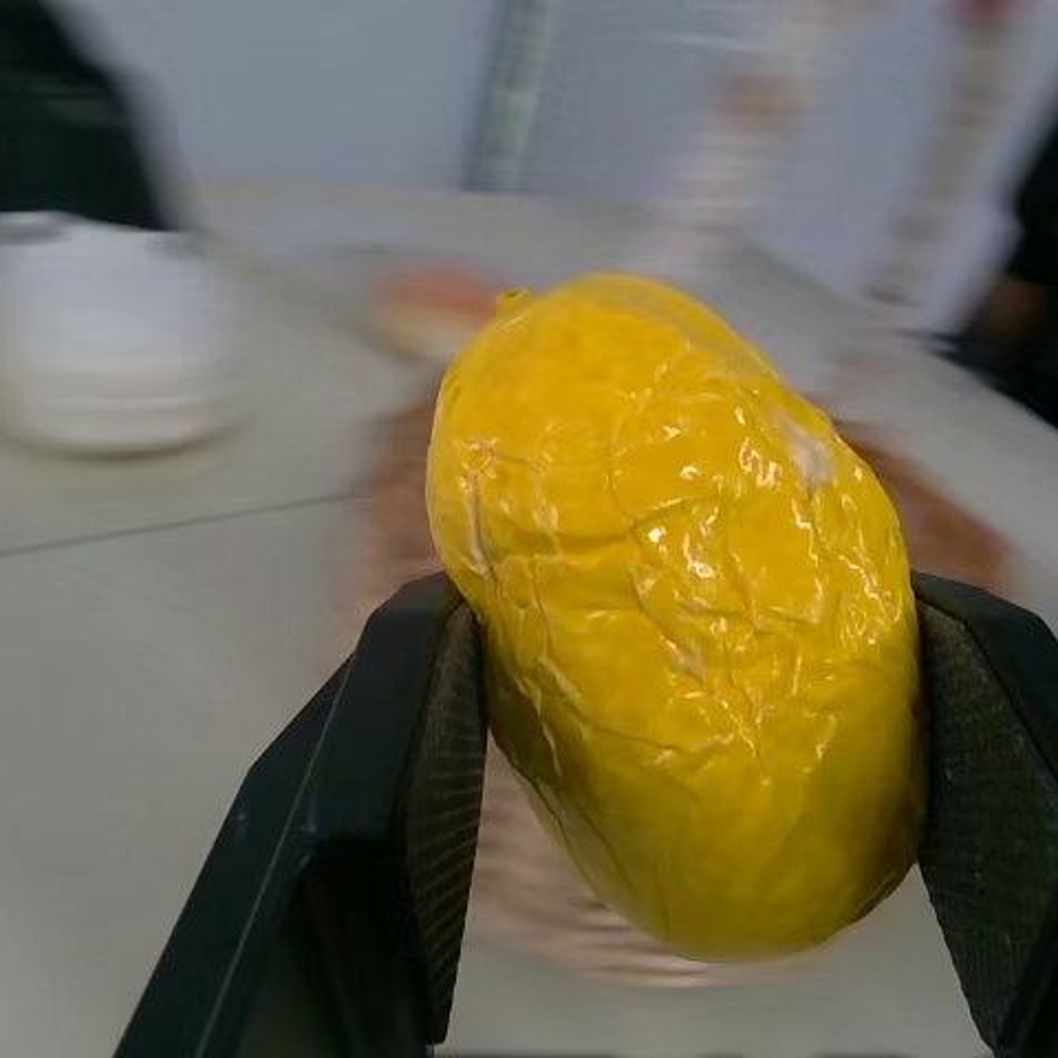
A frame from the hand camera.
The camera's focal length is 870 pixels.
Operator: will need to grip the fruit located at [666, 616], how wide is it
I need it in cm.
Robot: 4.3 cm.
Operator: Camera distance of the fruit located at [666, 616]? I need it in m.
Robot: 0.076 m.
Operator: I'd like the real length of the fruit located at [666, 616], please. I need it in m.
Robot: 0.068 m.
